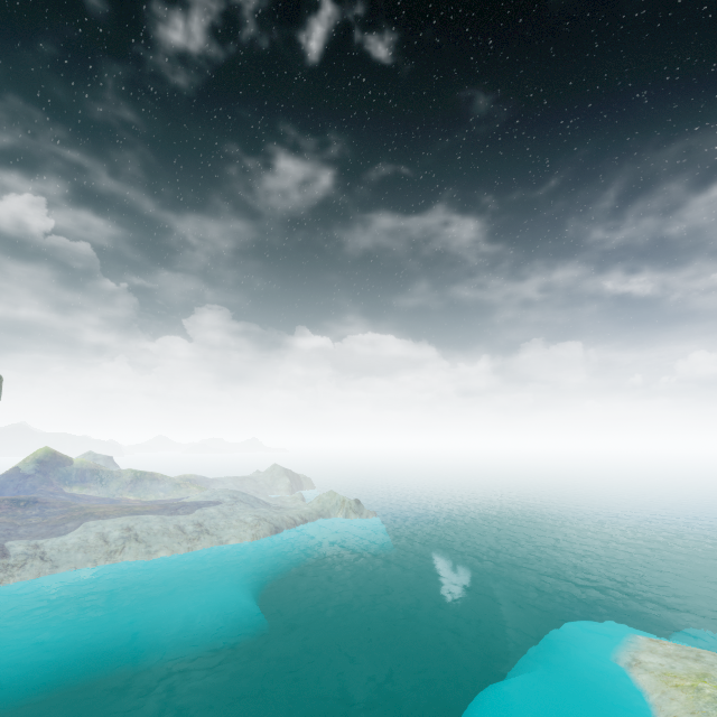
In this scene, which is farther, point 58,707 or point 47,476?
point 47,476

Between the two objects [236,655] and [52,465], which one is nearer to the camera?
[236,655]

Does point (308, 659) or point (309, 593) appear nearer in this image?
point (308, 659)

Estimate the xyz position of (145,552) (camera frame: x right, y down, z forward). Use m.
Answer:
(-22.42, 20.42, 37.66)

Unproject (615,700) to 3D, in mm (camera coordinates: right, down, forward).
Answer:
(12786, 17020, 17828)

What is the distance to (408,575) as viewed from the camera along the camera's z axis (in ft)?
170

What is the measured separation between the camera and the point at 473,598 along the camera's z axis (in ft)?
166

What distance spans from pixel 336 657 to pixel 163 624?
18243 millimetres

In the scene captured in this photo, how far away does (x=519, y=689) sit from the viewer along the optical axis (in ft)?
63.1

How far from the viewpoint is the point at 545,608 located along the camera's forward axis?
1912 inches

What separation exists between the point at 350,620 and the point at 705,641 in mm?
33970

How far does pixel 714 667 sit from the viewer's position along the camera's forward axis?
18875mm

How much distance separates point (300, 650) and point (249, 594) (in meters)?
9.04

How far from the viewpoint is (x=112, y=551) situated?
121 ft

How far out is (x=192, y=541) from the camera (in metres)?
41.3

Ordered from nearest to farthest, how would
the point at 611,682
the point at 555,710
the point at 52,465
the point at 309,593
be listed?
the point at 555,710 < the point at 611,682 < the point at 309,593 < the point at 52,465

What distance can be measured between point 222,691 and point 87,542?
2086 cm

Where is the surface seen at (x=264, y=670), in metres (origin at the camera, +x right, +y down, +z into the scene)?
(-7.71, 25.70, 29.53)

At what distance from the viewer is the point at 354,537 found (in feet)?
184

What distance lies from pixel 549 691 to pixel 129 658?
28.3m

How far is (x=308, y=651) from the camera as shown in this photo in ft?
122

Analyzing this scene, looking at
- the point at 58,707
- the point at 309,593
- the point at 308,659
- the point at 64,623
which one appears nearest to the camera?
the point at 58,707

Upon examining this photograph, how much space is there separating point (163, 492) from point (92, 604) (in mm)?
35679
